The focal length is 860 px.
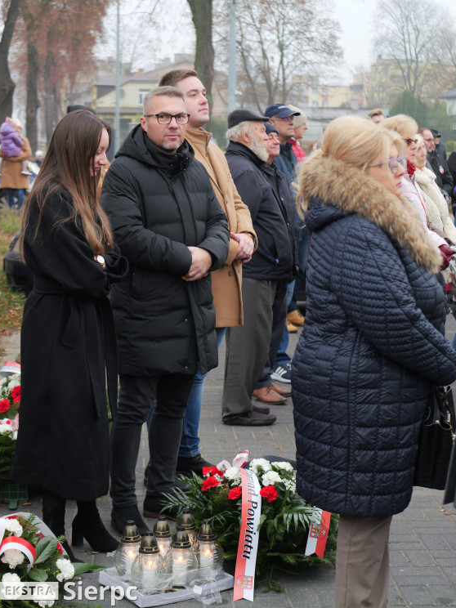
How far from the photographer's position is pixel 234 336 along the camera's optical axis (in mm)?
6157

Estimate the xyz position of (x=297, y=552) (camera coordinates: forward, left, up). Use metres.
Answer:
(3.87, -0.31, -1.12)

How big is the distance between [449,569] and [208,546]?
1.15 meters

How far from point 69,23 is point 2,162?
8.96 m

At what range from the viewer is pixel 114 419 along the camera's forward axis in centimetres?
420

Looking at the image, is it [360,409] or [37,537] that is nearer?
[360,409]

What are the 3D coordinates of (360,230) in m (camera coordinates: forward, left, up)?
(2.91, -0.45, 0.25)

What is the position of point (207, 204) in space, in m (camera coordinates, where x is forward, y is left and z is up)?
(4.48, 0.10, 0.52)

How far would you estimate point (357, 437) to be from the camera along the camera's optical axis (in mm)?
2938

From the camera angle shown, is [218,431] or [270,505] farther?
[218,431]

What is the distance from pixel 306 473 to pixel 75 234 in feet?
4.78

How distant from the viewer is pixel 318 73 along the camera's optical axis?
42430mm

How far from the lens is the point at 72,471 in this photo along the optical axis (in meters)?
3.79

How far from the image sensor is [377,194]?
9.69 feet

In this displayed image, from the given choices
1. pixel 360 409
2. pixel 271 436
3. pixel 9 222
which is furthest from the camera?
pixel 9 222

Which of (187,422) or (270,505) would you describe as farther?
(187,422)

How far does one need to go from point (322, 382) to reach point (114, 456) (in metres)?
1.62

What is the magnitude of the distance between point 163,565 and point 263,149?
11.1 feet

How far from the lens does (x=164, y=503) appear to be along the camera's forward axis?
4.38 m

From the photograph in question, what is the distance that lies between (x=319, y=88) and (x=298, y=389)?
142ft

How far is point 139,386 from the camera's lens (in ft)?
13.8

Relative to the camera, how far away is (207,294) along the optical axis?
438 cm

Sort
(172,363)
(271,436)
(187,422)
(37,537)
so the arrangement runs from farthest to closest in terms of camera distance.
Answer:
(271,436) > (187,422) > (172,363) > (37,537)
